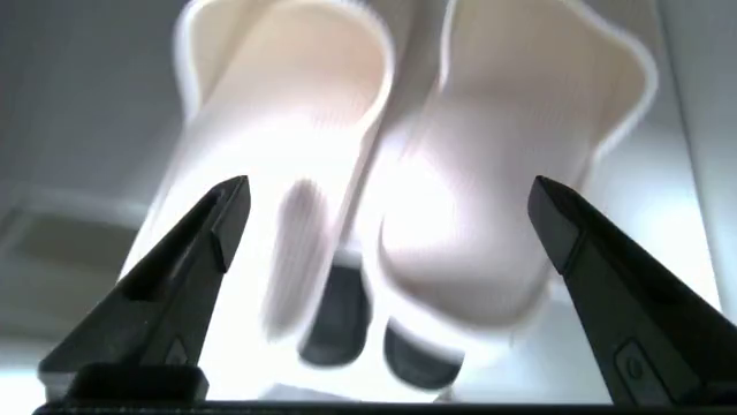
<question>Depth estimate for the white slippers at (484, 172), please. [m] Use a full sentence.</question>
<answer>The white slippers at (484, 172) has a depth from the camera of 0.174 m.</answer>
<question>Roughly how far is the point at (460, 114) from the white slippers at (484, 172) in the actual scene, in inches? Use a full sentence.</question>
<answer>Measured point to point, the point at (460, 114) and the white slippers at (484, 172) are 1.3 in apart.</answer>
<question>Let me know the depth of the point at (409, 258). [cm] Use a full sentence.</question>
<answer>The estimated depth of the point at (409, 258) from the camera is 15.4 cm.</answer>
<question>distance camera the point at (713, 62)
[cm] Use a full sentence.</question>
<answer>The distance between the lens and the point at (713, 62) is 17.9 cm.</answer>
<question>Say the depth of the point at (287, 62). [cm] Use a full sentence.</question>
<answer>The point at (287, 62) appears at a camera distance of 17.9 cm.</answer>
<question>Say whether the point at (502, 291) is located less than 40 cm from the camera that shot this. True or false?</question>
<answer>true</answer>
